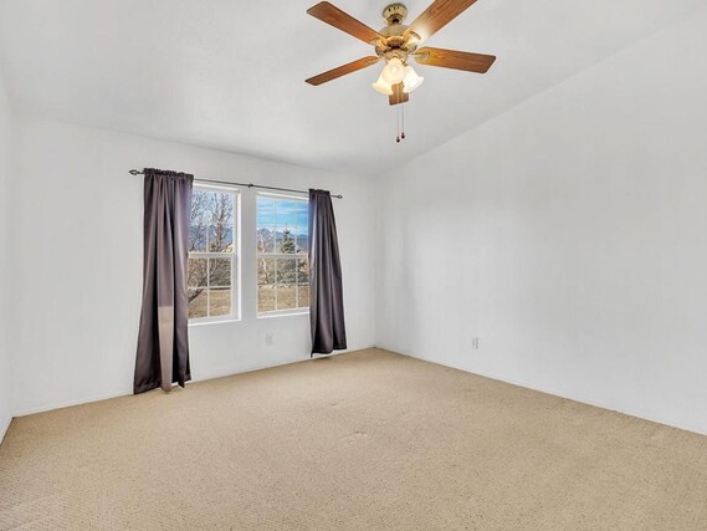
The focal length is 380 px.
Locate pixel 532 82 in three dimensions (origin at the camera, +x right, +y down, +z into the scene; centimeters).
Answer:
(158, -161, 330)

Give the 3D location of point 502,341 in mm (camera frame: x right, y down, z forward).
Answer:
(1519, 771, 3812)

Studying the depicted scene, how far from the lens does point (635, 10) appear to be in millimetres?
2542

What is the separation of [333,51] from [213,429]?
9.33 ft

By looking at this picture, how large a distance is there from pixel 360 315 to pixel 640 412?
322 cm

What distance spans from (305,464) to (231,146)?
311 cm

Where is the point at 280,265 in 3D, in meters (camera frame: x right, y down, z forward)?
(-0.89, 0.00, 4.67)

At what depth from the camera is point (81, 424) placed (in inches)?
115

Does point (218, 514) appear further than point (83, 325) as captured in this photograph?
No

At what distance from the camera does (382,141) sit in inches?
166

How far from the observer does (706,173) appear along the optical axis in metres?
2.57

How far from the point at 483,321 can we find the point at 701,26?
9.41 feet

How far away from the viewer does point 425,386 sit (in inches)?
146

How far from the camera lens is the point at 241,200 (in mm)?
4277

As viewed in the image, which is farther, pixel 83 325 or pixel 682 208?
pixel 83 325

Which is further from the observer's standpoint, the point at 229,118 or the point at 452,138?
the point at 452,138

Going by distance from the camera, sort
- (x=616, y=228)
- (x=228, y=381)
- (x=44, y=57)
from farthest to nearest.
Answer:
(x=228, y=381) → (x=616, y=228) → (x=44, y=57)

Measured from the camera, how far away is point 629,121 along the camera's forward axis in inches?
115

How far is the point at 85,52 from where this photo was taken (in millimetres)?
2462

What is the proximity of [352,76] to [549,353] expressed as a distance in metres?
2.96

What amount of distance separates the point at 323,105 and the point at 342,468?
2844 millimetres

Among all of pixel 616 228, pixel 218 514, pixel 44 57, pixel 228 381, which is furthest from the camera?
pixel 228 381

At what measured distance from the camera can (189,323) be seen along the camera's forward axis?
3.92 meters
